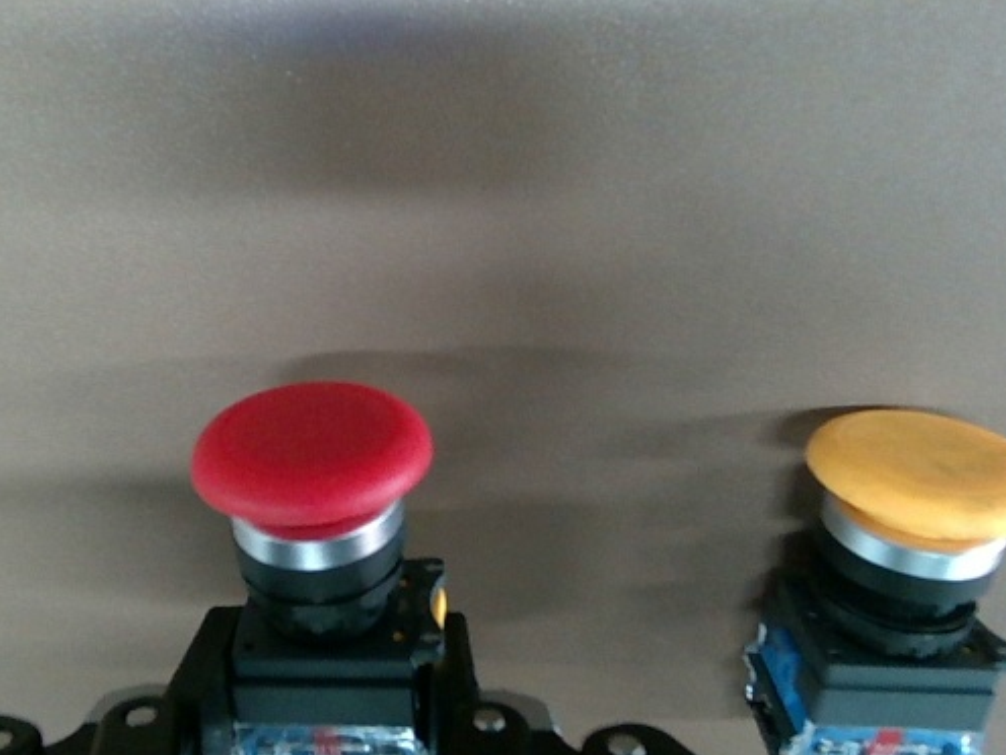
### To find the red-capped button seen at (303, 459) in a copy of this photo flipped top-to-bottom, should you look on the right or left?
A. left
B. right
A

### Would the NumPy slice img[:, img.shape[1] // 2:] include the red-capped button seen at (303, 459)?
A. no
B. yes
A

